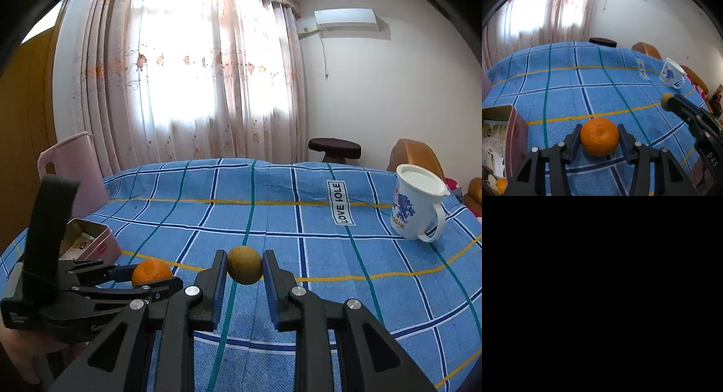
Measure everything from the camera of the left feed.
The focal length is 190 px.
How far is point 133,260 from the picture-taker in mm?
226

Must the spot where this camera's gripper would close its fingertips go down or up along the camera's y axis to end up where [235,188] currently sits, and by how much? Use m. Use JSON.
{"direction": "up", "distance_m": 0.072}

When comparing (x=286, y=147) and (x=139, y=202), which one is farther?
(x=286, y=147)

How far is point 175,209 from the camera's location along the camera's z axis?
13.58 inches

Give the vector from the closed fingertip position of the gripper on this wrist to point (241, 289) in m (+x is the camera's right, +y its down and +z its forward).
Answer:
(-0.002, 0.050, 0.053)

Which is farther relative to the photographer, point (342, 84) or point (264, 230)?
point (342, 84)

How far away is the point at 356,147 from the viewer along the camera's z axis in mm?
1590

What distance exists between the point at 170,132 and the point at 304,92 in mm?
1721

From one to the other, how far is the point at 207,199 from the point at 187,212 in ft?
0.154

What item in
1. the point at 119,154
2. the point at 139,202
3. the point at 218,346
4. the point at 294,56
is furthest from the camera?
the point at 294,56

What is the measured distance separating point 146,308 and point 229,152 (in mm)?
1439

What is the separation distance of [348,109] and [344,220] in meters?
2.256

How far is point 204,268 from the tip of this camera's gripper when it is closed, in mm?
104

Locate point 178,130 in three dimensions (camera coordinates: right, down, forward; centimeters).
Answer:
(-44.7, -53.1, 115.2)

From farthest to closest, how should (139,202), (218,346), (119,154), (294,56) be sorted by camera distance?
(294,56) > (119,154) > (139,202) > (218,346)

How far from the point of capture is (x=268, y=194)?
0.331 metres

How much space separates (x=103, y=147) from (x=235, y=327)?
3.504 ft

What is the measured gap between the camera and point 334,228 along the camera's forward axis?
25.6cm

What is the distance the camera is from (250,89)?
4.633ft

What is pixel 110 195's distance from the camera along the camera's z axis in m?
0.447

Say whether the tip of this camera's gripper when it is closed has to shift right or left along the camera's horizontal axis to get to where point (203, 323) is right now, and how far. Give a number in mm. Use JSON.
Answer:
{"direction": "left", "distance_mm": 18}

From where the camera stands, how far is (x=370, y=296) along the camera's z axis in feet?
0.469

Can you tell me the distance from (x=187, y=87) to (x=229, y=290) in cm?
131.9

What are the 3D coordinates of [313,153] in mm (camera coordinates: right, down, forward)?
(910, -696, 2197)

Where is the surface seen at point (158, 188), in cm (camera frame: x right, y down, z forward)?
(-19.5, -4.4, 39.7)

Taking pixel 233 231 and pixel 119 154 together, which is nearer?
pixel 233 231

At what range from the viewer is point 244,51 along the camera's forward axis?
46.98 inches
